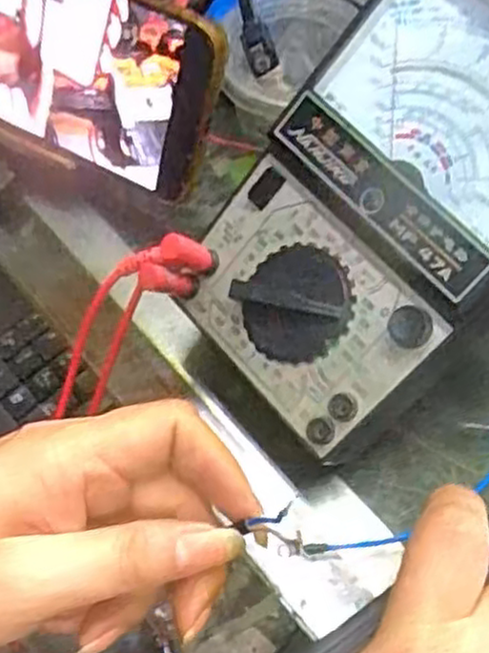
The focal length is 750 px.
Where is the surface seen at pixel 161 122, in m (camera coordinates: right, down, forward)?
(-0.038, -0.090, 0.368)

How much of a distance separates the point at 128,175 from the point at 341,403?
0.166m

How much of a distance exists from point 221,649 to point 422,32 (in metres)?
0.313

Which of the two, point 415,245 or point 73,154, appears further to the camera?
point 73,154

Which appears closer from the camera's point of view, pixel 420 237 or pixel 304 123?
pixel 420 237

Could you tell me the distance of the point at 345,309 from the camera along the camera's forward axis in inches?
11.65

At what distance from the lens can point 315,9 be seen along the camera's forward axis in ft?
1.360

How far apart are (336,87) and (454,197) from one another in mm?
66

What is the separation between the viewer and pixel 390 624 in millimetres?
218

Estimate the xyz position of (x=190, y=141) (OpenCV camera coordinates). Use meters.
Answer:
(-0.025, -0.082, 0.372)

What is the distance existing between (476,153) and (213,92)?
132 mm

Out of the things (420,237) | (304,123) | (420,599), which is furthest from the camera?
(304,123)

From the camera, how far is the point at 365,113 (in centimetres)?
30.3

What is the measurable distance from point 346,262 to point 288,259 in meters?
0.024

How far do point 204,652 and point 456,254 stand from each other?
0.262 metres

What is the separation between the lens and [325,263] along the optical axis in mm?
303

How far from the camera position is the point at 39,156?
1.317ft

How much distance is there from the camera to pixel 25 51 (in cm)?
38.6

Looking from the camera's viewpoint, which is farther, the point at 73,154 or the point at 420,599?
the point at 73,154

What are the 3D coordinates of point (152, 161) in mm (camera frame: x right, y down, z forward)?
(-43, -74, 376)

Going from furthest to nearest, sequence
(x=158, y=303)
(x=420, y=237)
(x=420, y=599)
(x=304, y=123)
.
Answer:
(x=158, y=303), (x=304, y=123), (x=420, y=237), (x=420, y=599)

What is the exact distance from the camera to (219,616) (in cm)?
40.9

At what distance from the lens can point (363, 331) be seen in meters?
0.292
